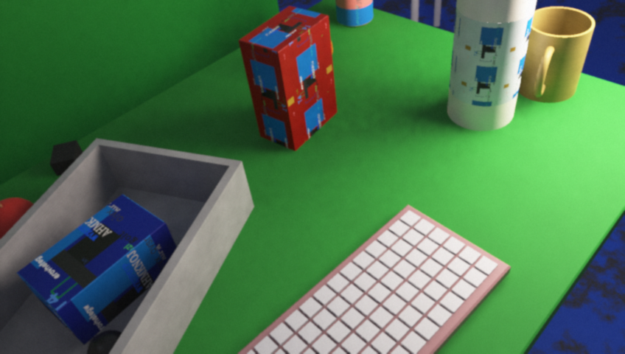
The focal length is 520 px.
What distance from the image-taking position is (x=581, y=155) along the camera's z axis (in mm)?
634

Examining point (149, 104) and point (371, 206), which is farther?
point (149, 104)

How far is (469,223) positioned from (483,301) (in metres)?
0.103

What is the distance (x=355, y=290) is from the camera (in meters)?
0.510

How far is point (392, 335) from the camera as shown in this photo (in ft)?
1.545

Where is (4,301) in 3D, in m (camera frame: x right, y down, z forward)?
(-0.319, 0.128, 0.535)

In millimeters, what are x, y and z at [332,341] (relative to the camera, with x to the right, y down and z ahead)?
(18, 151, 473)

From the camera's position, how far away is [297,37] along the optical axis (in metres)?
0.614

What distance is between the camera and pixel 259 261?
1.870 ft

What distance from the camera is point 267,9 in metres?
1.174

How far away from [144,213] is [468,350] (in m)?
0.352

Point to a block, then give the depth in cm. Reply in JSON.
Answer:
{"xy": [64, 156], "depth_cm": 70.7}

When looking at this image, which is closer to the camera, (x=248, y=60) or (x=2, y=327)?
(x=2, y=327)

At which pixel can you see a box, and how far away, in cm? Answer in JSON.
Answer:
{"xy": [101, 267], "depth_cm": 50.3}

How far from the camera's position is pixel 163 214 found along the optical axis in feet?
2.078

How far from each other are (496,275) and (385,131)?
0.875ft

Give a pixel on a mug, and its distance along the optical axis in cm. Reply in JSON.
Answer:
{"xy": [555, 54], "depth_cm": 66.3}

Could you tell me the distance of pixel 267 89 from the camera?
2.130 feet

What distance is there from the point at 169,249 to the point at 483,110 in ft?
1.383

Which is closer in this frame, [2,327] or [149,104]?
[2,327]
